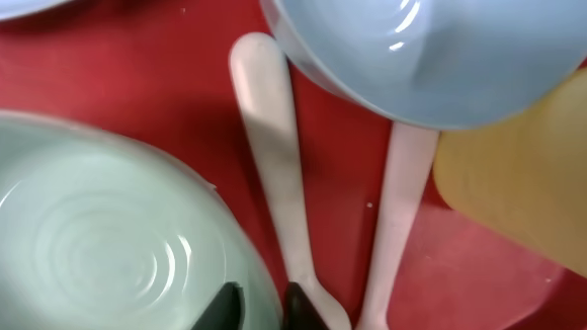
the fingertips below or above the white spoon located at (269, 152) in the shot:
Below.
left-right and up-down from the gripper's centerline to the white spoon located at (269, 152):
0 in right; 1 in up.
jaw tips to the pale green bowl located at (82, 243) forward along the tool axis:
1 in.
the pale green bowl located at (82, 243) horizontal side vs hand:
Left.
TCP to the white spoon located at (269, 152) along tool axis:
2 in.
